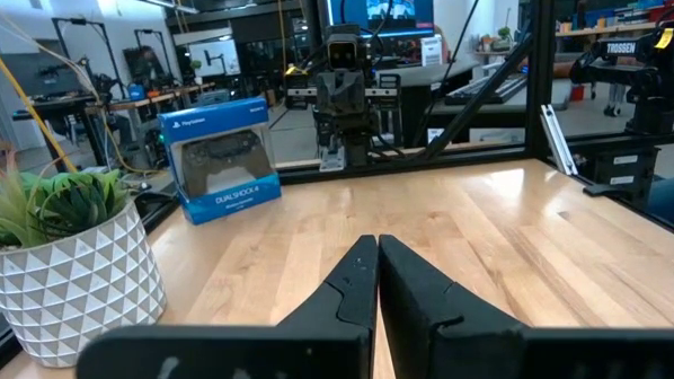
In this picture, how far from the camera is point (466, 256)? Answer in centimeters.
43.6 centimeters
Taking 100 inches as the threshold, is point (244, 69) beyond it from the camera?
yep
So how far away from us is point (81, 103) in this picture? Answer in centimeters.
369.2 centimeters
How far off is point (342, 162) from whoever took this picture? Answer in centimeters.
78.9 centimeters
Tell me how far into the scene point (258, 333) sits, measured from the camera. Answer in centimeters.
3.6 centimeters
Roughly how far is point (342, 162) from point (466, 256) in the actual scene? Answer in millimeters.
405 millimeters
